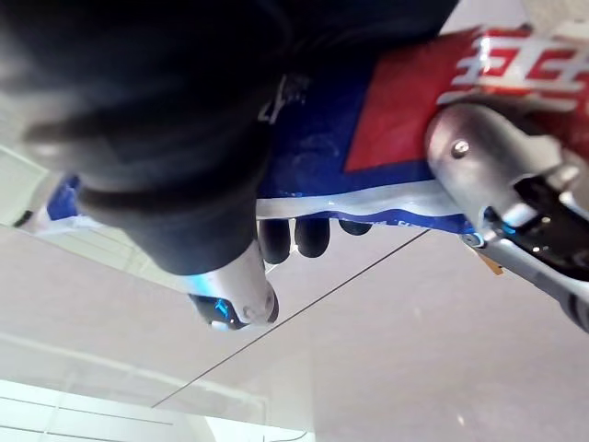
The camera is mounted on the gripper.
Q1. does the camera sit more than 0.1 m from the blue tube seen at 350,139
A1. nope

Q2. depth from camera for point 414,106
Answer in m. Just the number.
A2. 0.071

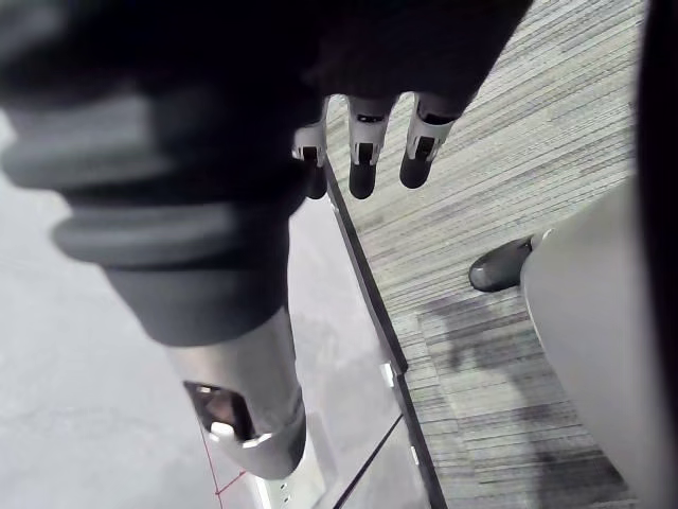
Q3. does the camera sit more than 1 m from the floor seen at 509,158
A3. nope

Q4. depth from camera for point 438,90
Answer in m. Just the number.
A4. 0.079

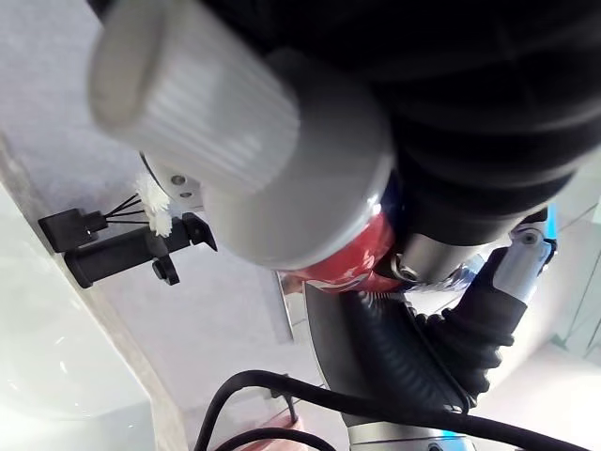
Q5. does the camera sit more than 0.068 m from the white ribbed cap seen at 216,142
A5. nope

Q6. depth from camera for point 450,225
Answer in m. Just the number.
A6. 0.063

